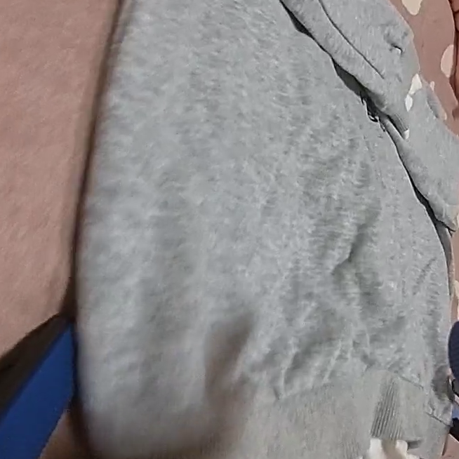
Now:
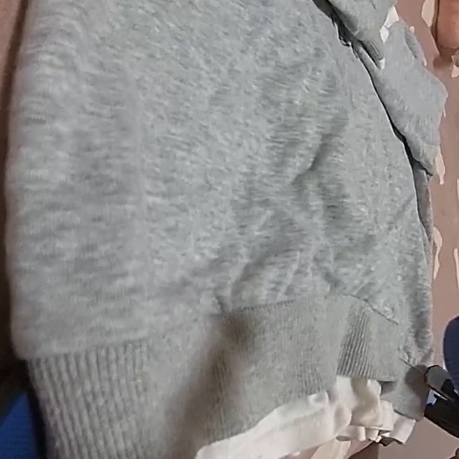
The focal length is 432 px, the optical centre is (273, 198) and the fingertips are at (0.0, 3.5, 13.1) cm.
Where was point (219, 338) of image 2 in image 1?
[274, 422]
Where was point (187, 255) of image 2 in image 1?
[246, 354]
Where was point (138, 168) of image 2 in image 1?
[200, 297]
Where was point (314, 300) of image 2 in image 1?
[353, 380]
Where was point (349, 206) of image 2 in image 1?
[383, 292]
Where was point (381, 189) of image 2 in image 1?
[407, 258]
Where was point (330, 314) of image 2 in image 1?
[366, 388]
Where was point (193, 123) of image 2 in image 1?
[250, 237]
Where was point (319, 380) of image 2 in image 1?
[358, 448]
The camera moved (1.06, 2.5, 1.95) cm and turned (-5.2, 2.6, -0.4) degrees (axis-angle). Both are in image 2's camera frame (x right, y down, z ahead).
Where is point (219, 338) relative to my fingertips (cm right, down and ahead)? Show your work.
In image 1: (274, 422)
Lens distortion: too large to triangulate
Estimated depth ≈ 13.0 cm
Right of the camera ≈ -1.7 cm
Down from the camera ≈ 4.4 cm
From the fingertips = (right, down, depth) - fingertips = (-1.7, 4.4, 13.0) - (0.0, 3.5, 13.1) = (-1.7, 0.9, -0.1) cm
If I closed now, would that point be between the fingertips? yes
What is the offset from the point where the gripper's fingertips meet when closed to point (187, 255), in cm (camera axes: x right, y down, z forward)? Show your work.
In image 1: (246, 354)
Lens distortion: too large to triangulate
Estimated depth ≈ 12.8 cm
Right of the camera = (x - centre x) × depth / focal length = (187 - 273) × 12.8 / 432 = -2.5 cm
Down from the camera = (y - centre y) × depth / focal length = (255 - 198) × 12.8 / 432 = 1.7 cm
From the fingertips = (right, down, depth) - fingertips = (-2.5, 1.7, 12.8) - (0.0, 3.5, 13.1) = (-2.5, -1.8, -0.3) cm
If I closed now, would that point be between the fingertips? maybe
